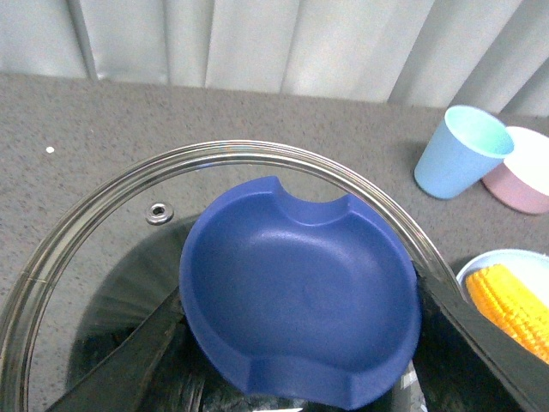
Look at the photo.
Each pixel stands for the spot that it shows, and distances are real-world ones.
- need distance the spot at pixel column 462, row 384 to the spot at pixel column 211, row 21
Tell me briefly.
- Just about 40.3 cm.
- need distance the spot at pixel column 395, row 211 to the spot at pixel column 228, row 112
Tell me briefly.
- Just about 30.4 cm.
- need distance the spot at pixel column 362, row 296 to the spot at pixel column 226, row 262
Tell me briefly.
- Just about 3.6 cm.
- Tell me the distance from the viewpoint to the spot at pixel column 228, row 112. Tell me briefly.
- About 41.5 cm.
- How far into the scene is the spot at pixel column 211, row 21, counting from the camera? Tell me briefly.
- Looks like 37.3 cm.
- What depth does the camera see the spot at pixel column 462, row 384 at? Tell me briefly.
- About 7.0 cm.
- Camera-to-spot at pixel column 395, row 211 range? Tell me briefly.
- 15.9 cm or so.
